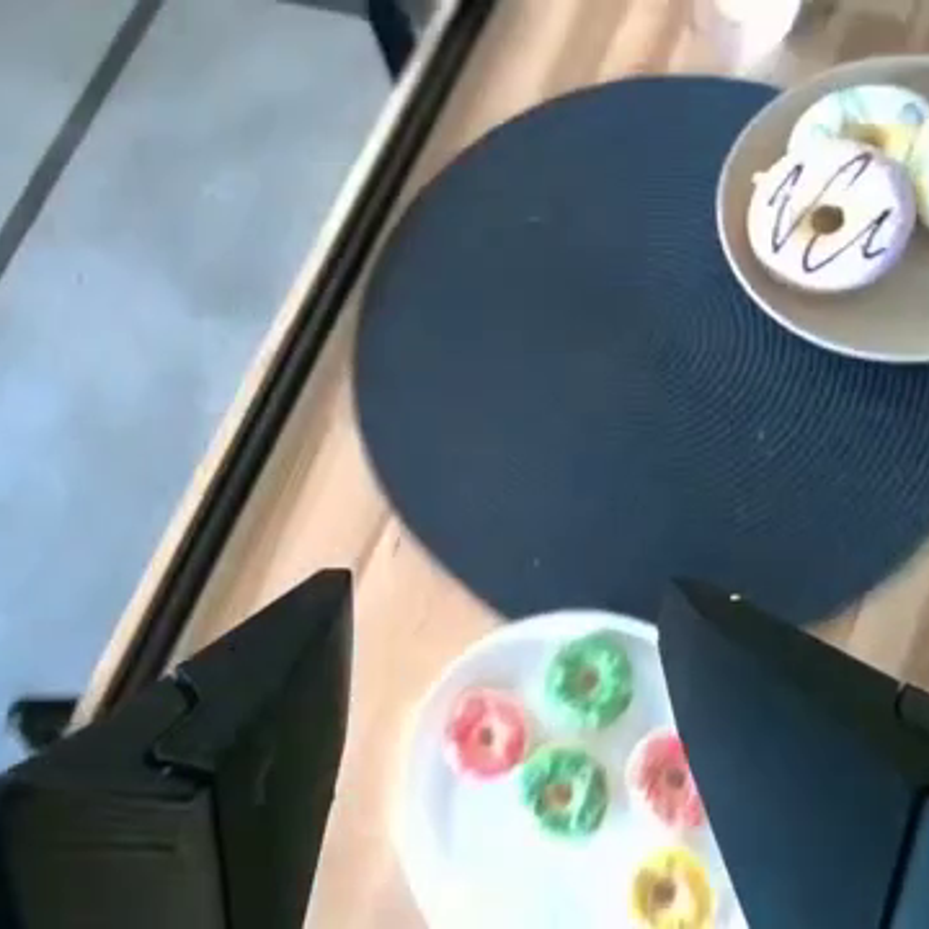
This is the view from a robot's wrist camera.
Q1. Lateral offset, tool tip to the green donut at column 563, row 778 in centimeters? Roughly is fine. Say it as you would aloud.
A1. Right: five centimetres.

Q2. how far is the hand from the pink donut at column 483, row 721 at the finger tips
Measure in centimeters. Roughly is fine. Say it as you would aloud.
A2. Thirty-six centimetres.

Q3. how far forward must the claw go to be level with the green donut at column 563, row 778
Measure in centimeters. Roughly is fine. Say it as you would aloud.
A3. Twenty-six centimetres.

